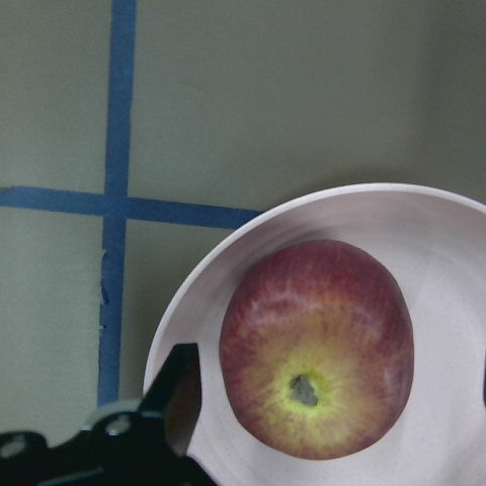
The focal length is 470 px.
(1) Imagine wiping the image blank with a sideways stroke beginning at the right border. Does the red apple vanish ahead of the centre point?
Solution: yes
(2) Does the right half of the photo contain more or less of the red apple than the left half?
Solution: more
